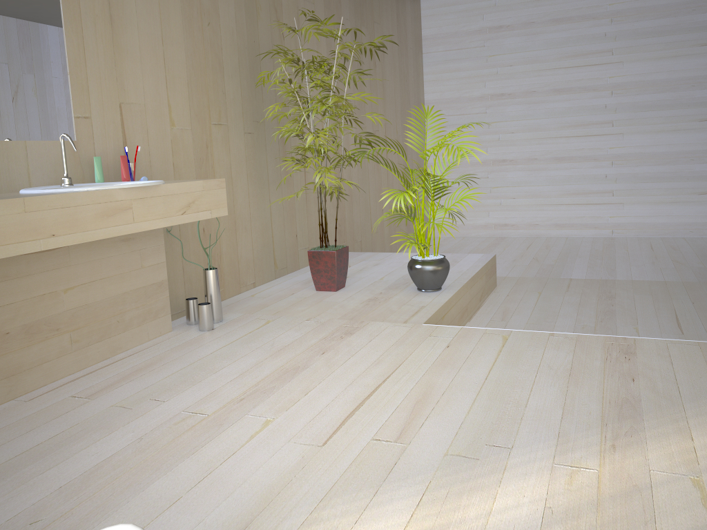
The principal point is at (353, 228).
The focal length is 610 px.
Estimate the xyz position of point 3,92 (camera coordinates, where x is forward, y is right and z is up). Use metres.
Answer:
(2.43, -1.39, 0.54)

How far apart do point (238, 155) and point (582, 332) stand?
238 cm

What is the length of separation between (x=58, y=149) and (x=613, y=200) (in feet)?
20.3

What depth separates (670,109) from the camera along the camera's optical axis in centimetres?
677

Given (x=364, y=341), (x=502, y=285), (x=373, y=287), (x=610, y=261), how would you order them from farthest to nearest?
(x=610, y=261)
(x=502, y=285)
(x=373, y=287)
(x=364, y=341)

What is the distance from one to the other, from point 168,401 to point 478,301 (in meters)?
2.57

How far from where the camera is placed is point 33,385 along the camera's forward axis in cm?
240

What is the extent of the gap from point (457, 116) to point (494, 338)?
210 inches

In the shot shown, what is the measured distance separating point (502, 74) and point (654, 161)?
79.0 inches

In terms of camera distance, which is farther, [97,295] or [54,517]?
[97,295]

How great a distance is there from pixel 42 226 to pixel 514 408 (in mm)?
1641

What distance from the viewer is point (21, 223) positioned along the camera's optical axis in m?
1.90

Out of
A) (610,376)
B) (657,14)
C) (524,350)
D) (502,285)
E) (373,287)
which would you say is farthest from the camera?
(657,14)

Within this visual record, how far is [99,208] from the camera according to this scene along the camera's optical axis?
2194 millimetres

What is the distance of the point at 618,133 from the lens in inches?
276

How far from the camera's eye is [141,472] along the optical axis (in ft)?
5.62

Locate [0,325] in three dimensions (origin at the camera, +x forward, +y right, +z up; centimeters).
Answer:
(227, -131, -36)

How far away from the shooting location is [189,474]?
169 cm

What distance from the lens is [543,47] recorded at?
719 centimetres

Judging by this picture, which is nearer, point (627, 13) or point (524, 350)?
point (524, 350)

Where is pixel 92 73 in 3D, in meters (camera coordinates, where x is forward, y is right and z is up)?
(2.84, -1.22, 0.72)

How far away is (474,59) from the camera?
7516 millimetres

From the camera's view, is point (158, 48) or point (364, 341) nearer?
point (364, 341)
